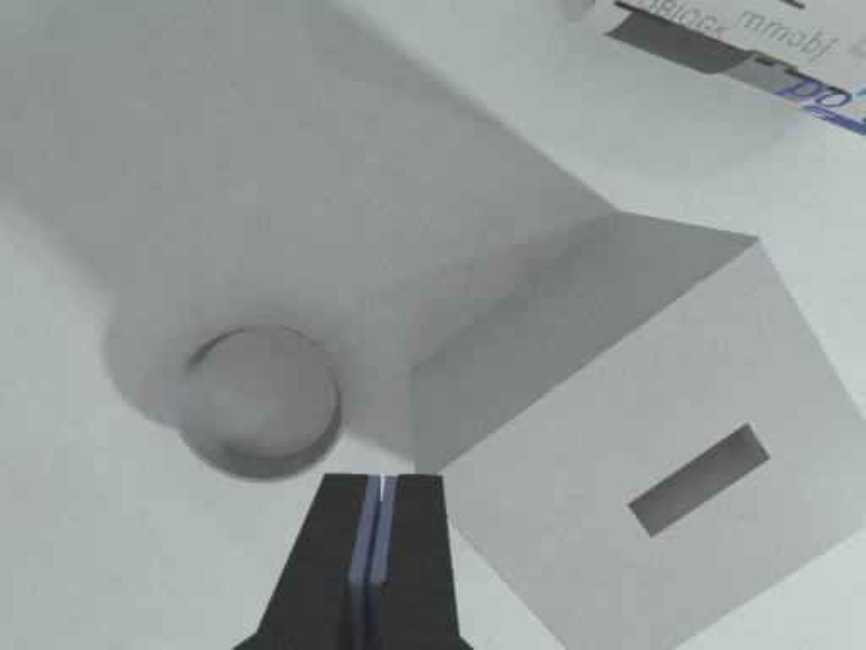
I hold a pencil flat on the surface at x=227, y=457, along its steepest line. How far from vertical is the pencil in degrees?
17
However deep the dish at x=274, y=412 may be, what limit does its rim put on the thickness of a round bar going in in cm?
5.7
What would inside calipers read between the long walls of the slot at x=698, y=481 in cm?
1.3
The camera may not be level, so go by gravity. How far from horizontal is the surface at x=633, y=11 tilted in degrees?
73
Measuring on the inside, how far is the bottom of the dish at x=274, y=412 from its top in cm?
1.0
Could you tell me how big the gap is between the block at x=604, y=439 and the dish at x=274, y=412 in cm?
2.3
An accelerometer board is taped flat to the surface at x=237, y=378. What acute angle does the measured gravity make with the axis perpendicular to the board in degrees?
0
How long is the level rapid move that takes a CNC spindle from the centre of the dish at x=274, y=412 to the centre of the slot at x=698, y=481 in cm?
12.2
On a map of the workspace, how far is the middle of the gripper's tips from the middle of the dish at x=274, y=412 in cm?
4.6
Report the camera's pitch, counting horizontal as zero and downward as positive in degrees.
74
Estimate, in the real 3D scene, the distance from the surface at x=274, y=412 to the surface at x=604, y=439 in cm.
12.3
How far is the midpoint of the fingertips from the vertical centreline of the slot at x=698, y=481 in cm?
7.7
